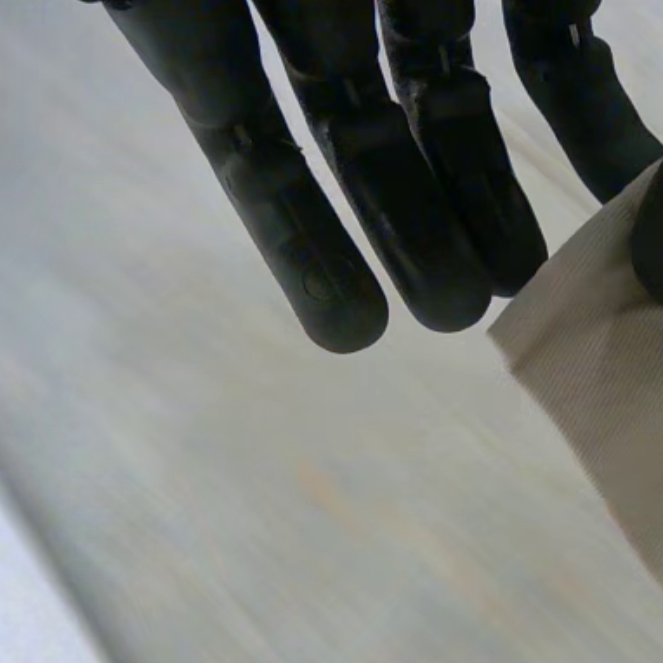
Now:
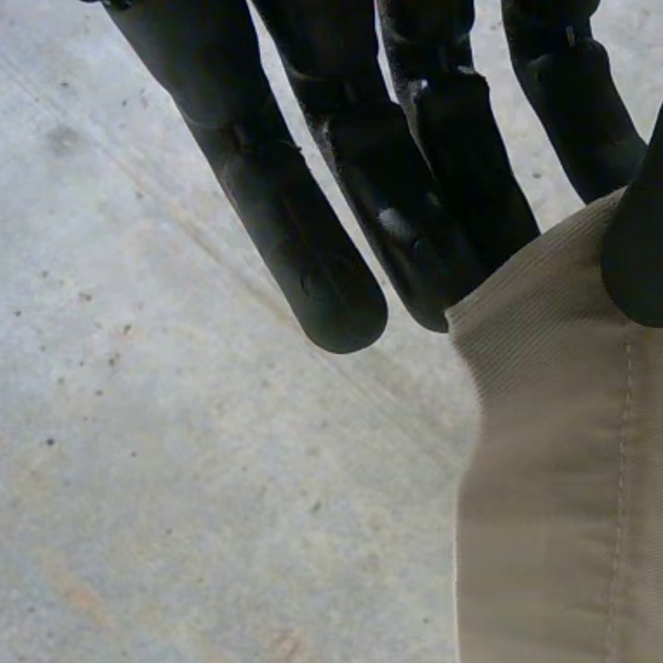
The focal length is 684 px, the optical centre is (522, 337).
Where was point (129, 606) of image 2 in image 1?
[376, 508]
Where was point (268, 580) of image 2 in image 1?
[533, 490]
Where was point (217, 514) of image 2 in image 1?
[470, 406]
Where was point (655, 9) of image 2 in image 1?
out of view
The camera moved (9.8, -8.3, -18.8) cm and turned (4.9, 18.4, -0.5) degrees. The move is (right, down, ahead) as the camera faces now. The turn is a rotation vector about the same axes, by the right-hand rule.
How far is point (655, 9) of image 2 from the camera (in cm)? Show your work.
Match in image 1: out of view, so can't triangulate
Estimated depth: about 108.5 cm
